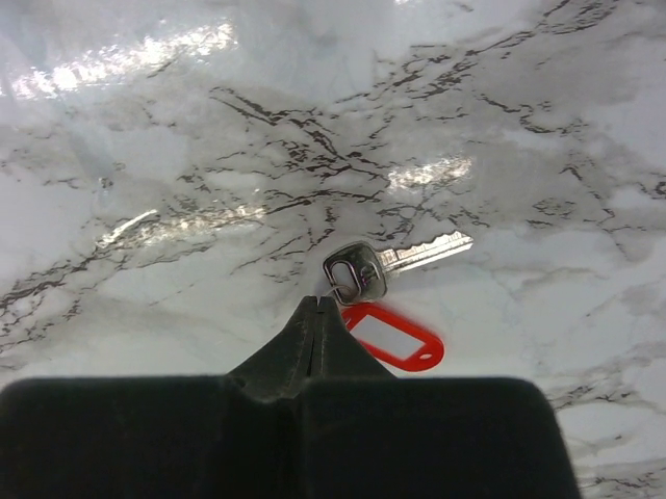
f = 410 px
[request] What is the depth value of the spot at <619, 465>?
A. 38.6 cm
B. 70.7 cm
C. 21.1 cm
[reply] C.
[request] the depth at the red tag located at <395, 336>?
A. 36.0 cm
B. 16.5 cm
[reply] B.
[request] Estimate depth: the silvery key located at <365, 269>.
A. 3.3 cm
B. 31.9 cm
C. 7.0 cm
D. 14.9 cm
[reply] D.
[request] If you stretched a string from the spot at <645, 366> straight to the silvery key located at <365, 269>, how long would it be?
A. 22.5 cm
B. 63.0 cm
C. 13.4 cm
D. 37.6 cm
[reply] C.
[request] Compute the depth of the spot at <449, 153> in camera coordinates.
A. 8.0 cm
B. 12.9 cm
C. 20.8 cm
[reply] B.
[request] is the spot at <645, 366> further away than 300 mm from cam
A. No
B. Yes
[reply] A.
